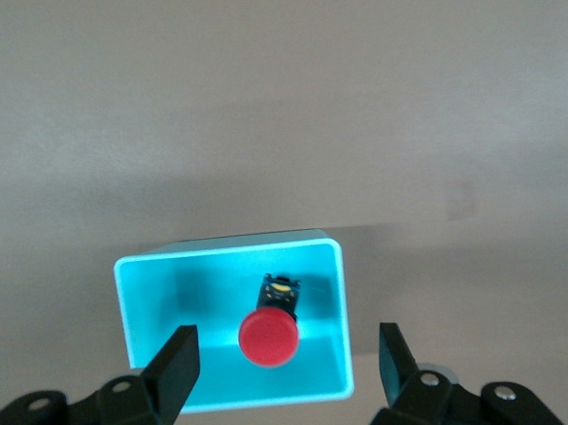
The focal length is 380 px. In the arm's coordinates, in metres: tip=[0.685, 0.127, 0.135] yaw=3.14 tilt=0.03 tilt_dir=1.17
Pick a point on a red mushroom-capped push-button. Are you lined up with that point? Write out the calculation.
Red mushroom-capped push-button: pixel (267, 337)
Where the gripper would land: (303, 252)
Error right in the image ≈ -0.020 m
Error up in the image ≈ -0.033 m
Image right, in the arm's axes = (cos(yaw), sin(yaw)) = (cos(3.14), sin(3.14)) = (-1.000, 0.002)
Image up, in the arm's axes = (-sin(yaw), cos(yaw)) = (-0.002, -1.000)
Move = error right × image right + error up × image up = -0.020 × (-1.000, 0.002) + (-0.033) × (-0.002, -1.000) = (0.020, 0.033) m
Target = tip + move = (0.685, 0.127) + (0.020, 0.033) = (0.705, 0.160) m
Length of the move = √(0.020² + 0.033²) = 0.039 m
Lined up (within 0.02 m)? 0.039 ≥ 0.02, so no
